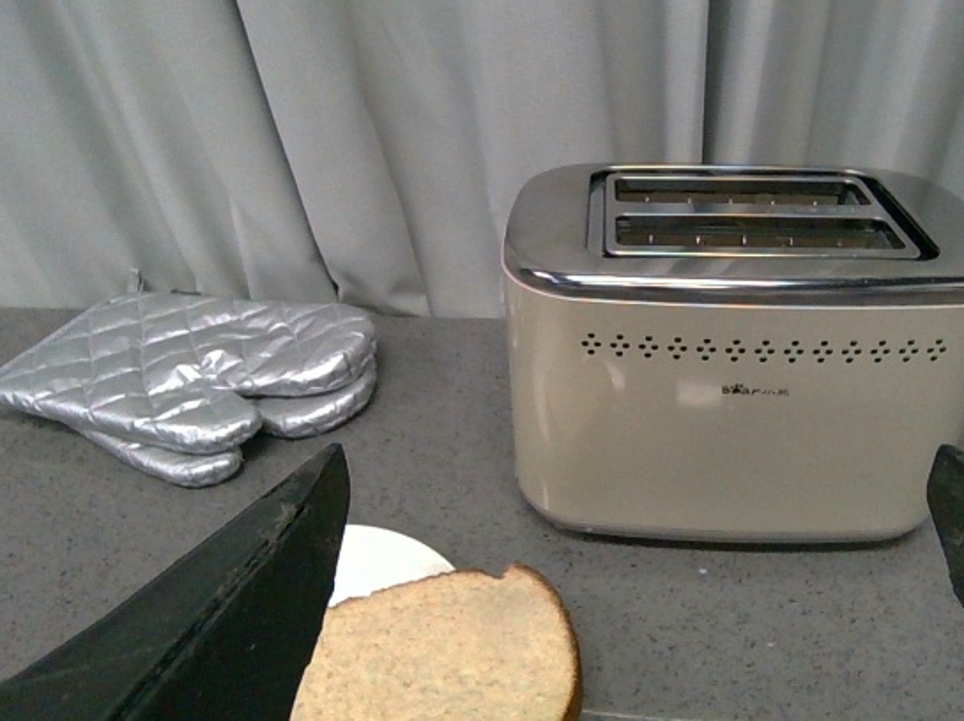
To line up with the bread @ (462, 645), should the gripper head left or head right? left
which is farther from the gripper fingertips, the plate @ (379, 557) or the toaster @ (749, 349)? plate
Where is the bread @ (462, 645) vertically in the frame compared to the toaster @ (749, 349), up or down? down
